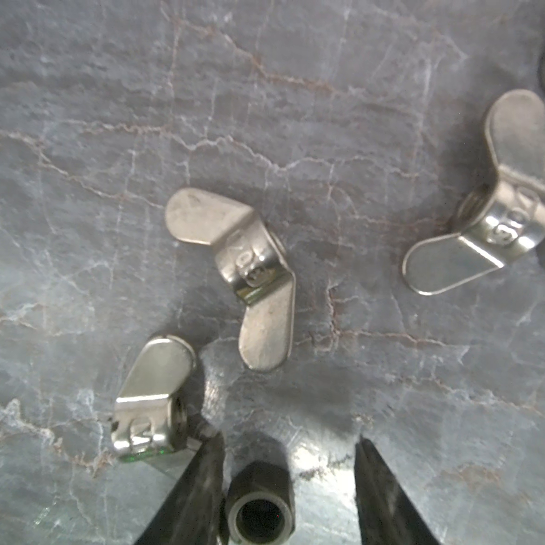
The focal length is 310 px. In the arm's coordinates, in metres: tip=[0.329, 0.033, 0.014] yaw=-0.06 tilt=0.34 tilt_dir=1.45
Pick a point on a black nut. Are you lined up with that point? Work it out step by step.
Black nut: at (260, 515)
Where the gripper would land: (285, 432)
Error right in the picture ≈ -0.009 m
Error up in the picture ≈ -0.023 m
Picture right, in the arm's axes = (cos(yaw), sin(yaw)) = (cos(-0.06), sin(-0.06)) = (0.998, -0.060)
Picture up, in the arm's axes = (-sin(yaw), cos(yaw)) = (0.060, 0.998)
Move = error right · picture right + error up · picture up = -0.009 · (0.998, -0.060) + (-0.023) · (0.060, 0.998) = (-0.010, -0.022) m
New position = tip + move = (0.329, 0.033) + (-0.010, -0.022) = (0.319, 0.011) m
Length of the move = √((-0.010)² + (-0.022)²) = 0.024 m
Lined up (within 0.02 m)? 0.024 ≥ 0.02, so no
